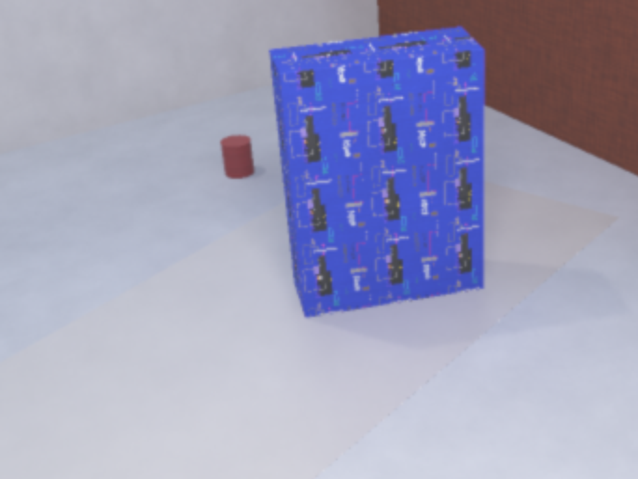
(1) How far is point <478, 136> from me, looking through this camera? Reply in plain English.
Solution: I'd say 0.851 m.
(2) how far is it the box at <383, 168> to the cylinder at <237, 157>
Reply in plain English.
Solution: Around 0.335 m.
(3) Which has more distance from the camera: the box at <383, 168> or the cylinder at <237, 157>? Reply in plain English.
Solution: The cylinder, it's more distant.
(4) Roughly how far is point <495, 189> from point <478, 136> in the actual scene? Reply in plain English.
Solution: The distance is about 0.251 m.
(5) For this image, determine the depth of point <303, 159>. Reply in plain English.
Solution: 0.833 m from the camera.
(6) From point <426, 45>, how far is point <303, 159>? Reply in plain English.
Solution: I'd say 0.132 m.
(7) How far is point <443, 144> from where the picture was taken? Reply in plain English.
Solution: 0.848 m.
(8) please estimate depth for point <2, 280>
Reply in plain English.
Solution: About 1.003 m.
